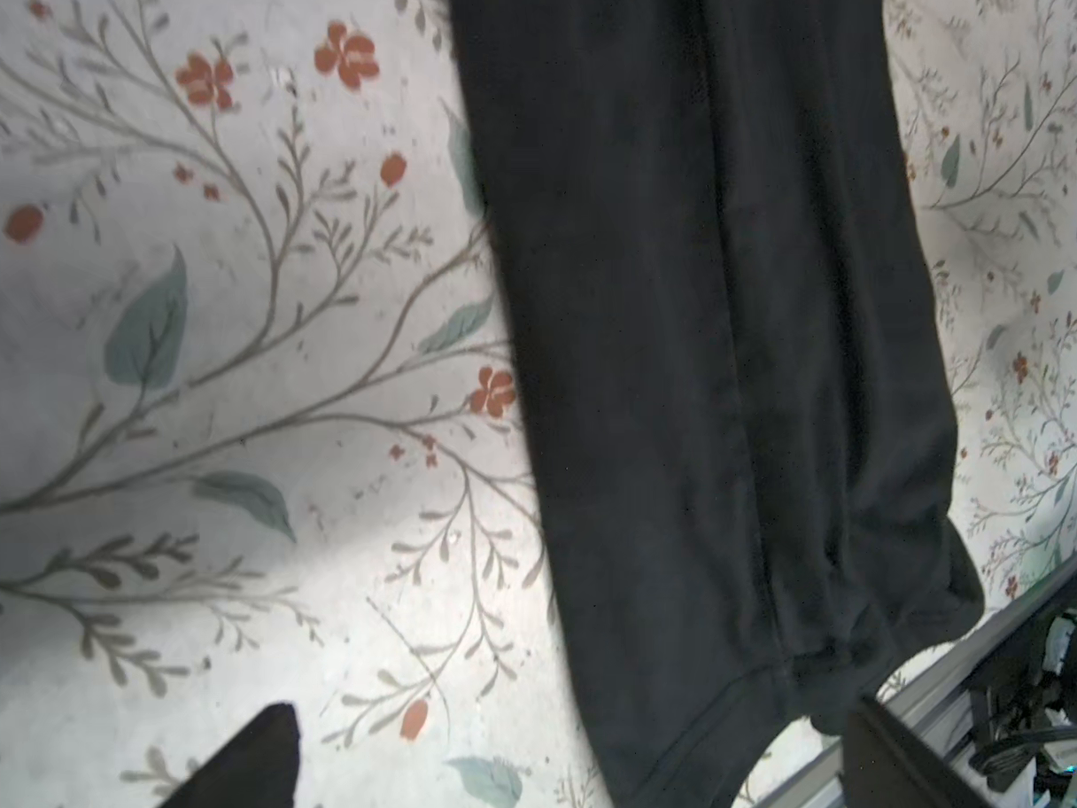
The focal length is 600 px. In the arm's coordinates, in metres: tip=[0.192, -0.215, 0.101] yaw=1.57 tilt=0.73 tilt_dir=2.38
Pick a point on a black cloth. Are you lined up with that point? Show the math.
Black cloth: at (670, 45)
Spot straight below the gripper: (392, 596)
Error right in the image ≈ 0.089 m
Error up in the image ≈ 0.168 m
Image right, in the arm's axes = (cos(yaw), sin(yaw)) = (cos(1.57), sin(1.57)) = (0.001, 1.000)
Image up, in the arm's axes = (-sin(yaw), cos(yaw)) = (-1.000, 0.001)
Move = error right * image right + error up * image up = 0.089 * (0.001, 1.000) + 0.168 * (-1.000, 0.001) = (-0.168, 0.089) m
New position = tip + move = (0.192, -0.215) + (-0.168, 0.089) = (0.024, -0.126) m
Length of the move = sqrt((-0.168)^2 + 0.089^2) = 0.190 m
Lined up (within 0.02 m)? 0.190 >= 0.02, so no
